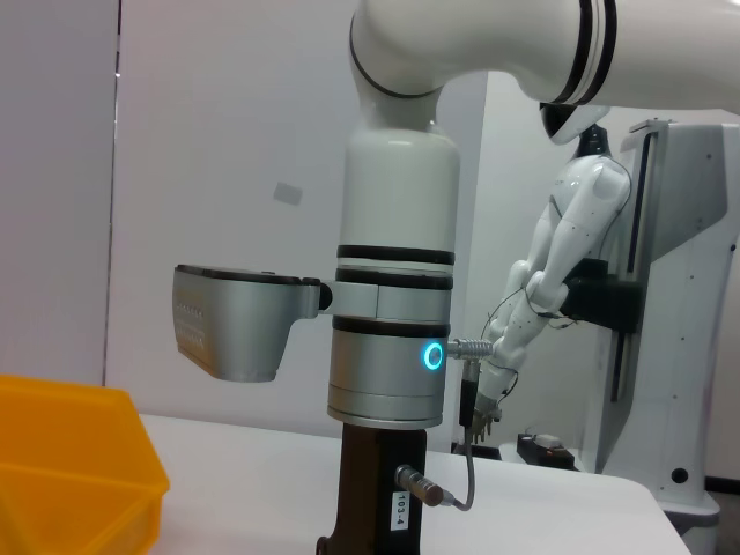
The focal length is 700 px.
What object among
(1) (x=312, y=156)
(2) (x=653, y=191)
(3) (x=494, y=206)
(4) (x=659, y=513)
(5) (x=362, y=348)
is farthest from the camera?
(3) (x=494, y=206)

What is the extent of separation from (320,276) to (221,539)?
311 mm

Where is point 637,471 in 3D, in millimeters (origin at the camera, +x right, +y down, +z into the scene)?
(732, 507, 1894)

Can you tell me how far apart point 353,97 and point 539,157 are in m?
1.662

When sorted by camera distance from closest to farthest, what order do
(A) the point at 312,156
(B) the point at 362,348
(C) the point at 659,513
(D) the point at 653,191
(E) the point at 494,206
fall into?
(B) the point at 362,348 < (C) the point at 659,513 < (A) the point at 312,156 < (D) the point at 653,191 < (E) the point at 494,206

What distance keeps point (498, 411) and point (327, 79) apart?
1.392 metres

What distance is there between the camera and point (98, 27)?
72.7 cm

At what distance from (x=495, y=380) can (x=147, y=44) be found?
139.6 centimetres

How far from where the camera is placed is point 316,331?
76.1 cm

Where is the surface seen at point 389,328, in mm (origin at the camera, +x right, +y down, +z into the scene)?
(14, 25, 361)

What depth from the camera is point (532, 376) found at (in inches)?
94.08

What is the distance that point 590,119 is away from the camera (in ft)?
6.147

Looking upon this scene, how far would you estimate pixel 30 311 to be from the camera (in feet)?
2.171

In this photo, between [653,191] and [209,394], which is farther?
[653,191]

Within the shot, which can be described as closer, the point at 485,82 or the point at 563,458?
the point at 485,82

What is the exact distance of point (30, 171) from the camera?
0.639 meters

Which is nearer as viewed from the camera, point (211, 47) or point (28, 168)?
point (28, 168)

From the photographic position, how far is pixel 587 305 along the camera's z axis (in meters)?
1.879

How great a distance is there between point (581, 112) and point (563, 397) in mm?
982

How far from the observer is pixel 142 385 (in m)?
0.793

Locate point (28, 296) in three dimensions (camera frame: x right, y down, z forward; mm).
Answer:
(-308, 14, 656)

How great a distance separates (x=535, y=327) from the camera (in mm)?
1810

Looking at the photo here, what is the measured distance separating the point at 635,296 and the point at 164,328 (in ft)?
4.676
